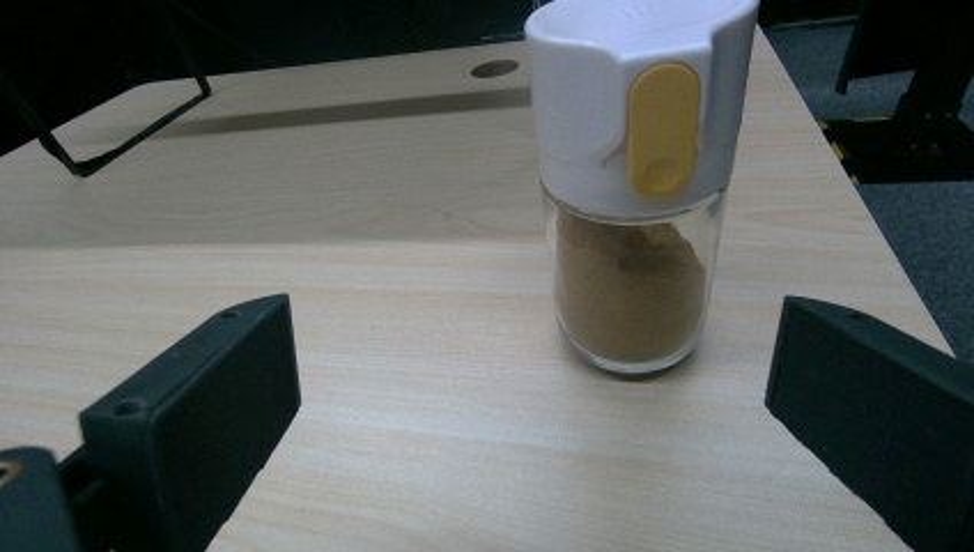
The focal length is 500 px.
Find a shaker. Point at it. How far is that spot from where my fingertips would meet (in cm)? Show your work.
Where the fingertips would meet: pixel (525, 304), depth ≈ 11.2 cm
Shaker: pixel (639, 63), depth ≈ 9.3 cm
Forward = object depth - fingertip depth = 9.3 - 11.2 = -1.9 cm
Right of the fingertips ≈ 2.0 cm
Down from the fingertips ≈ -4.6 cm
Distance = √(forward² + right² + down²) = √((-1.9)² + 2.0² + (-4.6)²) = 5.4 cm
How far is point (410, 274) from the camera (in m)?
0.242
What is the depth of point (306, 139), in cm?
40.6
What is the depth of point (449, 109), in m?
0.404
